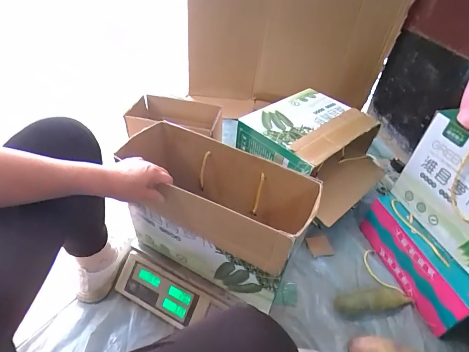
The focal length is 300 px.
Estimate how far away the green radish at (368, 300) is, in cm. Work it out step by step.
Edges: (333, 306), (409, 297)
Real span ≈ 18.7 cm
Span in the image = √((409 - 333)² + (306 - 297)²) = 77 px
Depth = focal length × real span / span in the image = 300 × 18.7 / 77 = 72.9 cm
